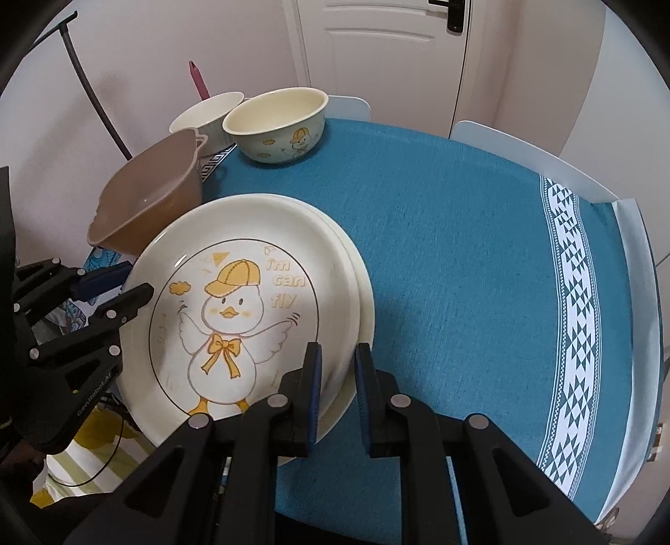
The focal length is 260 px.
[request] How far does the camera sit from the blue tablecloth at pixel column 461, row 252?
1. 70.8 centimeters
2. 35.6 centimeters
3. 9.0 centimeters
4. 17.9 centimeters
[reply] 4
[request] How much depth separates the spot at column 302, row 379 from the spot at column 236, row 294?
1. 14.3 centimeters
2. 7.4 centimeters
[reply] 2
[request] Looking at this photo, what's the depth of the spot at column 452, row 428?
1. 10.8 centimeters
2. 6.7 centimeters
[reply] 2
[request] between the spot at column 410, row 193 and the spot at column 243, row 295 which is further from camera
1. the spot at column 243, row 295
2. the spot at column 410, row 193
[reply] 2
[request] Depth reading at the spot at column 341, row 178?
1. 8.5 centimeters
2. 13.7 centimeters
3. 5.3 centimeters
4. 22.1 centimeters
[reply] 4
